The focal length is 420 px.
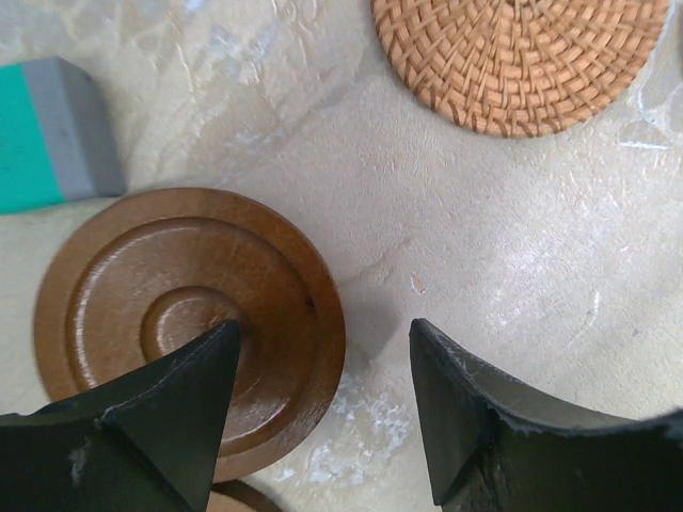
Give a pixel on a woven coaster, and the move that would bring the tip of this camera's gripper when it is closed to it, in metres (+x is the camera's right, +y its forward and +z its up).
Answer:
(523, 54), offset (0.071, -0.001, 0.098)

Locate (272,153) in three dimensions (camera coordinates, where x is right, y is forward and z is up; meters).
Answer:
(-0.027, 0.151, 0.039)

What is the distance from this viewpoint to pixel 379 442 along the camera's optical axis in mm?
169

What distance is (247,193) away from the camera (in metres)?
0.15

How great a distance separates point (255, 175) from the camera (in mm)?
151

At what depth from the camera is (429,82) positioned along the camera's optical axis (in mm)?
147

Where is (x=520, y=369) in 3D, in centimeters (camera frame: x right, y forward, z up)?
(7.1, 16.8, -4.5)

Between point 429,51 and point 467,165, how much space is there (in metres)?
0.04

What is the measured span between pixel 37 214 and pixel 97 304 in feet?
0.13

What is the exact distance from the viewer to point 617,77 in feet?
0.49

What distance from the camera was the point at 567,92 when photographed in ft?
0.49

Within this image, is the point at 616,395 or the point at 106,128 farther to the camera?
the point at 616,395

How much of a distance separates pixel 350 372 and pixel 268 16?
13.4 cm

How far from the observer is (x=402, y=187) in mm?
155

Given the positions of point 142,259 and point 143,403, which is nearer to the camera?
point 143,403

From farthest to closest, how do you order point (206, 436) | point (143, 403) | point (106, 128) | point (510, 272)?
point (510, 272) → point (106, 128) → point (206, 436) → point (143, 403)

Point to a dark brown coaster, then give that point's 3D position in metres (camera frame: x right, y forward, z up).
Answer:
(183, 309), at (-0.060, 0.151, -0.018)

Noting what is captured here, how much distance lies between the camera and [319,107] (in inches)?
5.88

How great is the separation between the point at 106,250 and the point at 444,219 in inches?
4.81

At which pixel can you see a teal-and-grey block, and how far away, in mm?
(53, 132), 125 mm
